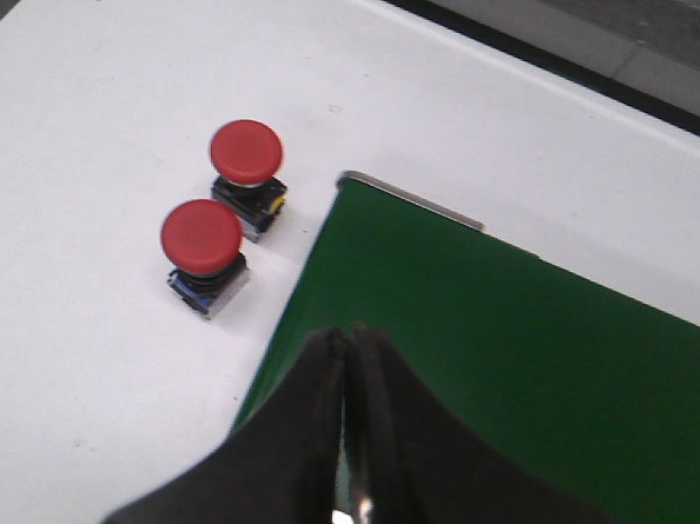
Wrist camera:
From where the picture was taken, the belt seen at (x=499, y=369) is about 27.9 centimetres away.
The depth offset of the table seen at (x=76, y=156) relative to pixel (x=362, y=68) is -6.1 centimetres.
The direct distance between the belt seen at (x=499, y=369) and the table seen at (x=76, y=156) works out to 28.3 centimetres.
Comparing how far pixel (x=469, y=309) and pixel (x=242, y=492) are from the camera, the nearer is pixel (x=242, y=492).
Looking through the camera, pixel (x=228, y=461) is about 7.2 centimetres away.
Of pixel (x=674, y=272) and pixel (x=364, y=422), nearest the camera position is pixel (x=364, y=422).
